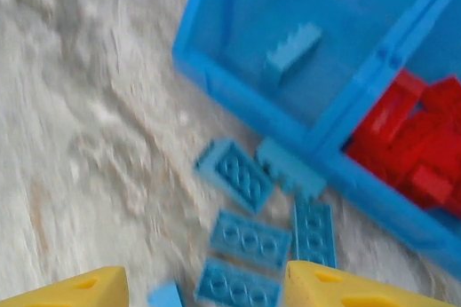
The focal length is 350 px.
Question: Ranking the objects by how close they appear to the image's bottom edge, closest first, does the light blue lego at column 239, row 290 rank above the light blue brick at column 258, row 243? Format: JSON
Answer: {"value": "yes"}

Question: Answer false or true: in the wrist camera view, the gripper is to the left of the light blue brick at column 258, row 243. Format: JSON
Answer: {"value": "true"}

